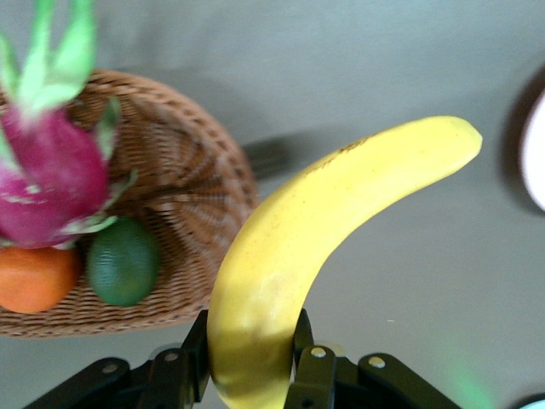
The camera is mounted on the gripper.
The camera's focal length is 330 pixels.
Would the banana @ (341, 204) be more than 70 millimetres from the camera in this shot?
Yes

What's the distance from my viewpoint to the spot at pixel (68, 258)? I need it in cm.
It's about 30.9 centimetres away.

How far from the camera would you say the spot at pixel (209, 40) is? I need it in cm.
It's about 29.2 centimetres away.

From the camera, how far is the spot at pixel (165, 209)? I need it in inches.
Looks like 13.1 inches.

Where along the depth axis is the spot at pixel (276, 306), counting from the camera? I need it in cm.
Estimated at 12.6 centimetres.

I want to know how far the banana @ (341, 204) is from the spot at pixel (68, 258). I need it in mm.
289 millimetres

